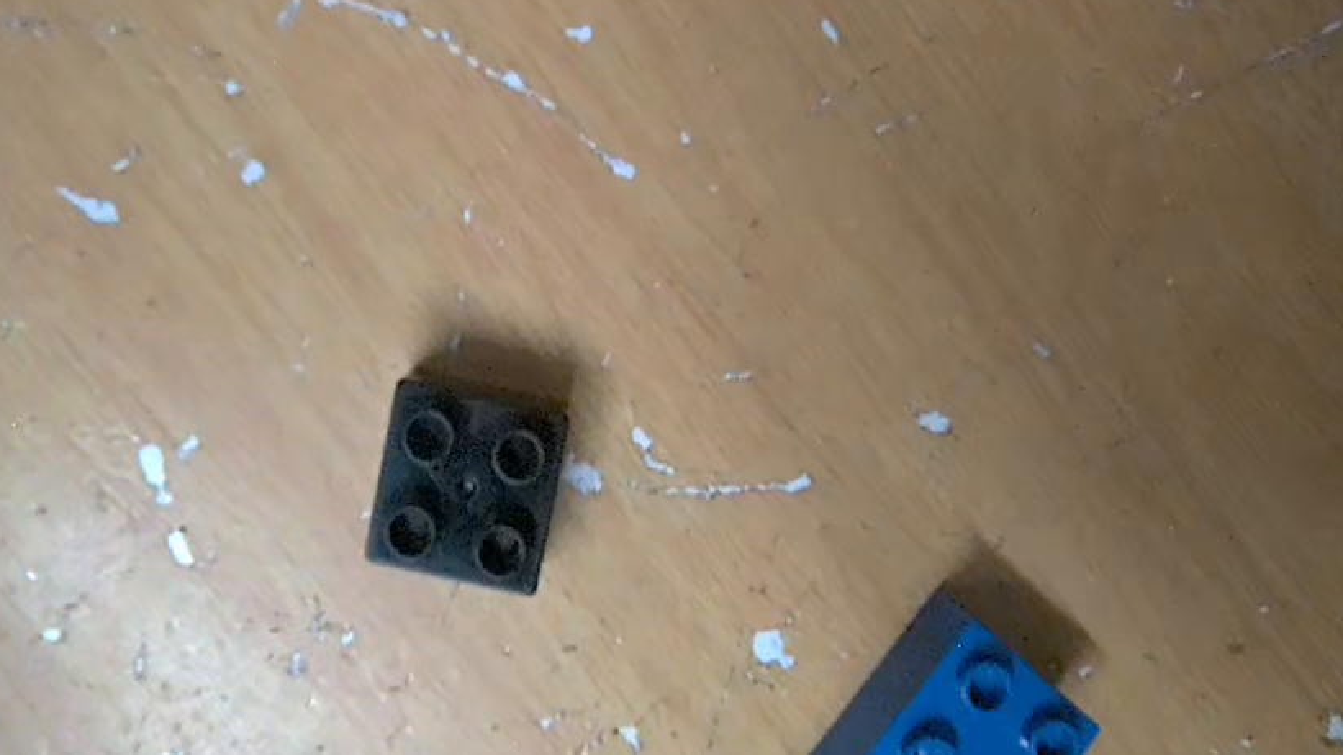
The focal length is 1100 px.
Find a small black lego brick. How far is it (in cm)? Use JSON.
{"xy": [475, 451], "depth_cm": 19.5}
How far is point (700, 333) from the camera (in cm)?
21.2
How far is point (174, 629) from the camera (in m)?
0.214
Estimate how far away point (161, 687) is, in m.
0.215
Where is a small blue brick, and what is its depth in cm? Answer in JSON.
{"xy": [955, 744], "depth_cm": 19.8}
